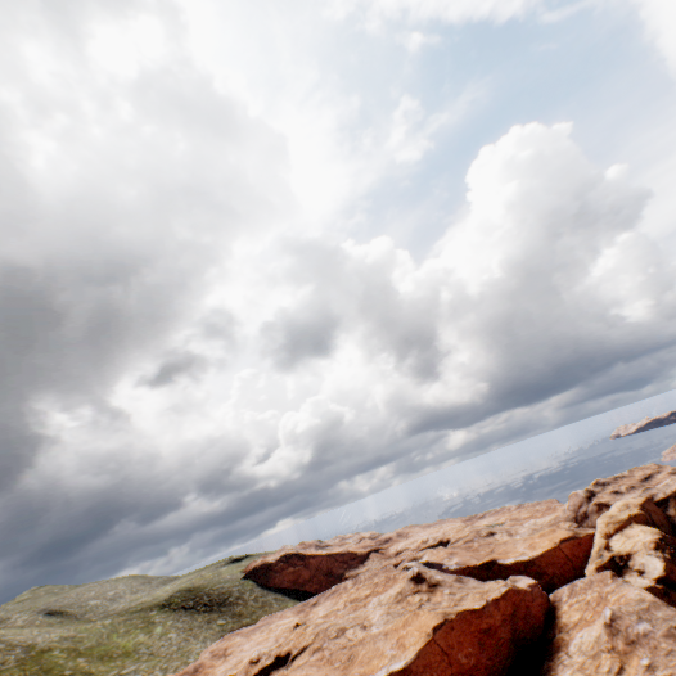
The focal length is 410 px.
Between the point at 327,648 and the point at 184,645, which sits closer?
the point at 327,648

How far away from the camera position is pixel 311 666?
139 ft

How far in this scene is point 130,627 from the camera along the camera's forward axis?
66916 millimetres

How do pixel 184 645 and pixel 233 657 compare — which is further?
pixel 184 645

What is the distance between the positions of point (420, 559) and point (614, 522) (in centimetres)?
3027

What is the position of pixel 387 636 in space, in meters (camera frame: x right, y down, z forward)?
(5.35, 32.61, 43.52)

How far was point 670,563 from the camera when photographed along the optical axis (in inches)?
1987

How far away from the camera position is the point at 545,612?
1933 inches

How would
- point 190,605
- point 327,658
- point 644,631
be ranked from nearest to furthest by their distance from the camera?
point 644,631 → point 327,658 → point 190,605

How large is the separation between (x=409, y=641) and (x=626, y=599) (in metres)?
22.2

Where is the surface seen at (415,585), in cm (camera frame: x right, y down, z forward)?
(1102, 3544, 5732)

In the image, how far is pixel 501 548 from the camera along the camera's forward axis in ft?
226

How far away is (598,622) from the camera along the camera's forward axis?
4146 centimetres

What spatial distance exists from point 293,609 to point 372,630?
24.1 m

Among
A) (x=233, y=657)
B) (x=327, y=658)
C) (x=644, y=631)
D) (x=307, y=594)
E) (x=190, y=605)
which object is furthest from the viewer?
(x=307, y=594)

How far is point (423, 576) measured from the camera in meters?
58.0

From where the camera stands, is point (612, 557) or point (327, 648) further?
point (612, 557)

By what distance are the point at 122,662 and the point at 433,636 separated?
4608cm

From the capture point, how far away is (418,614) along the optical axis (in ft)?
147

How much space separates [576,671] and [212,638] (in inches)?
1980

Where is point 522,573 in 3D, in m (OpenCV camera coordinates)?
(27.27, 35.21, 59.87)

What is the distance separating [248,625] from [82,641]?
85.0ft

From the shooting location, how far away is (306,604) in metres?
66.5
